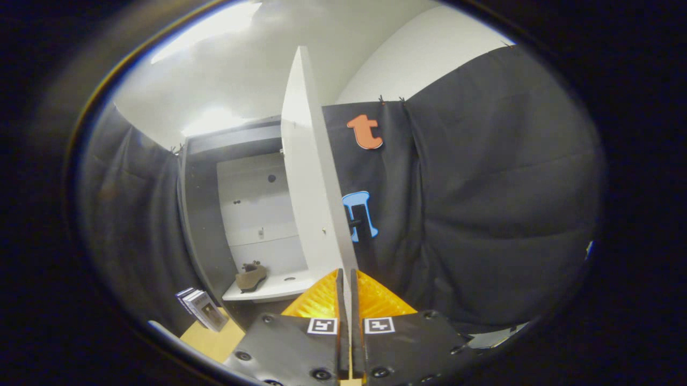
From the camera's viewpoint, is the spot at (428, 221) closer in than the shoe cabinet at (257, 214)?
no

the depth at the spot at (345, 94)?
201.0 centimeters

checking depth order, the spot at (344, 156) or the spot at (293, 245) nearer the camera?
the spot at (293, 245)

depth of the spot at (281, 246)
73.6 centimeters

Taking depth into account, what's the distance between the shoe cabinet at (257, 214) and the spot at (453, 312)?
138.2 centimeters

how far is the spot at (428, 221) from the spot at (293, 245) in real life
79.4 centimeters

How far away from the viewer does the spot at (460, 245) sit?
78.7 centimeters

